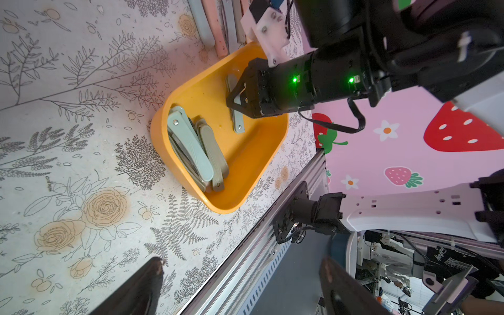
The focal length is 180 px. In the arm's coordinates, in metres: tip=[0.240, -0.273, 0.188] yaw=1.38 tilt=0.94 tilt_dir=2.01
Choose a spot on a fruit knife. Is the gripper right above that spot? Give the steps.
Fruit knife: at (236, 121)
Spot straight below the gripper: (136, 210)
Error right in the image ≈ 0.158 m
Error up in the image ≈ 0.128 m
Image right, in the arm's axes = (cos(yaw), sin(yaw)) = (cos(1.38), sin(1.38)) = (0.190, 0.982)
Image up, in the arm's axes = (-sin(yaw), cos(yaw)) = (-0.982, 0.190)
Move = error right × image right + error up × image up = 0.158 × (0.190, 0.982) + 0.128 × (-0.982, 0.190) = (-0.096, 0.179) m
Target = tip + move = (0.240, -0.273) + (-0.096, 0.179) = (0.144, -0.094) m
Length of the move = √((-0.096)² + 0.179²) = 0.203 m
Lined up (within 0.02 m)? 0.203 ≥ 0.02, so no
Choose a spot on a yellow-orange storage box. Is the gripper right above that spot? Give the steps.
Yellow-orange storage box: at (250, 157)
Spot straight below the gripper: (136, 210)
Error right in the image ≈ 0.173 m
Error up in the image ≈ 0.065 m
Image right, in the arm's axes = (cos(yaw), sin(yaw)) = (cos(1.38), sin(1.38)) = (0.190, 0.982)
Image up, in the arm's axes = (-sin(yaw), cos(yaw)) = (-0.982, 0.190)
Move = error right × image right + error up × image up = 0.173 × (0.190, 0.982) + 0.065 × (-0.982, 0.190) = (-0.031, 0.182) m
Target = tip + move = (0.240, -0.273) + (-0.031, 0.182) = (0.209, -0.091) m
Length of the move = √((-0.031)² + 0.182²) = 0.185 m
Lined up (within 0.02 m)? 0.185 ≥ 0.02, so no
